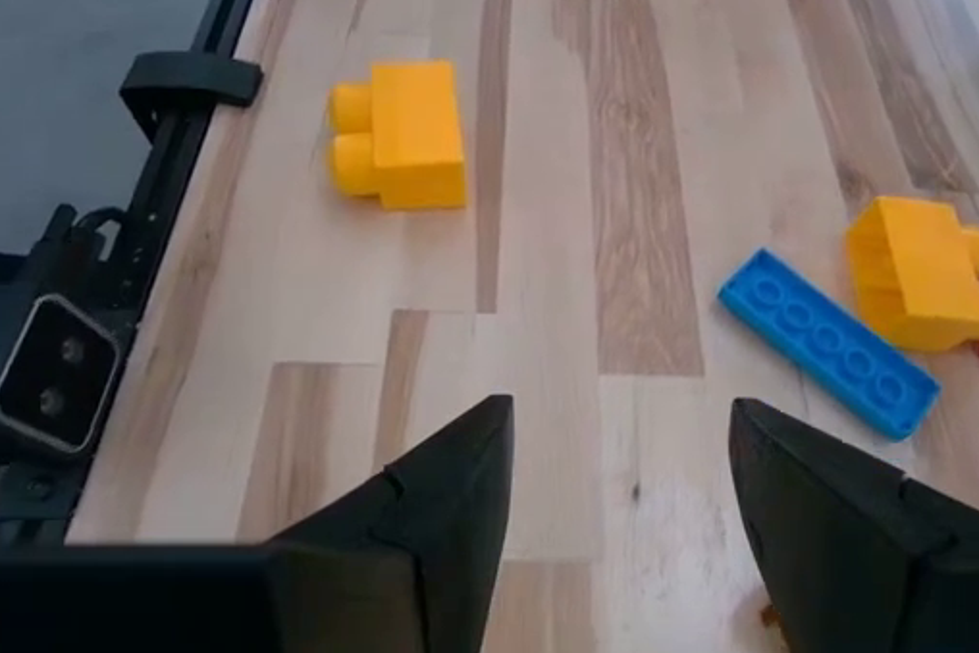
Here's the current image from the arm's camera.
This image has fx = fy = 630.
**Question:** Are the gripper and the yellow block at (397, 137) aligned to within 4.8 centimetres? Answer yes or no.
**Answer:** No.

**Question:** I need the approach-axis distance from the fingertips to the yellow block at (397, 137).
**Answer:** ~18.4 centimetres.

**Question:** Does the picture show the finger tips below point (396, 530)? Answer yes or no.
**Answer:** No.

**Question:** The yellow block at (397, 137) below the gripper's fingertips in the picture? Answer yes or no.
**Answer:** No.

